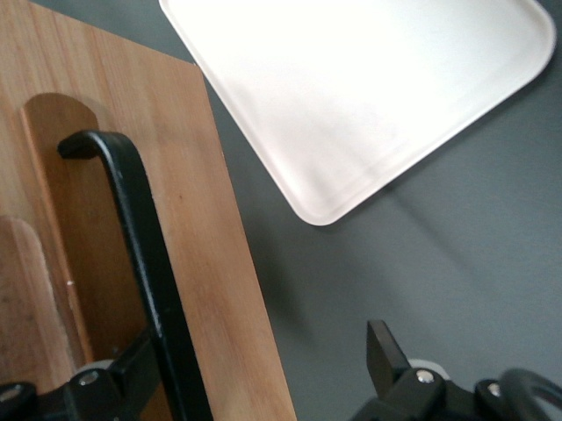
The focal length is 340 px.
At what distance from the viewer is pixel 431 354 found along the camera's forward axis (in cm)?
34.8

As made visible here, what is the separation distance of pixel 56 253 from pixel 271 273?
0.314m

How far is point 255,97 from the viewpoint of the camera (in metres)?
0.400

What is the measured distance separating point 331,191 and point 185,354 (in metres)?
0.272

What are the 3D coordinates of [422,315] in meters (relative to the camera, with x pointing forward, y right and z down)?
(0.346, 0.142, 0.108)

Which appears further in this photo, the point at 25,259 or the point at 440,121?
the point at 440,121

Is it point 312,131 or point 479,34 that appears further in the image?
point 312,131

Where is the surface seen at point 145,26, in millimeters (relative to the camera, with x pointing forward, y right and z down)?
(467, -194, -257)

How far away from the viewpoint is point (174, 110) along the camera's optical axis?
0.672ft

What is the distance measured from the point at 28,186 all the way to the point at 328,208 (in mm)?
289

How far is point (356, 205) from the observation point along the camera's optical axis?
0.362m

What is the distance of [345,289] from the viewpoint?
38.4 centimetres

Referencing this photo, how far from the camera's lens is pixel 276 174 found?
395 millimetres

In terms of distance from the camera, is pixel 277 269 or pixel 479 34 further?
pixel 277 269

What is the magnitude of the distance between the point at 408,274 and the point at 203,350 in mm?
242

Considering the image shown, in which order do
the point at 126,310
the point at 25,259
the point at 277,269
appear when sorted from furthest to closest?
the point at 277,269 > the point at 126,310 > the point at 25,259

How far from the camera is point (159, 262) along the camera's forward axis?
12.7 cm

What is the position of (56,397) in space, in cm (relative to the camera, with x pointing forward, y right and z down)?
(9.7, -6.6, 5.4)

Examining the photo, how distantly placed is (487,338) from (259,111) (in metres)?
0.337

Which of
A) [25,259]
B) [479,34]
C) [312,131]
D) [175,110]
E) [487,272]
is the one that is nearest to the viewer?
[25,259]

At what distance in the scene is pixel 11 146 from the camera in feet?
0.417

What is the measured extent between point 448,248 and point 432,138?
10.8 centimetres

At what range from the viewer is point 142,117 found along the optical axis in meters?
0.183
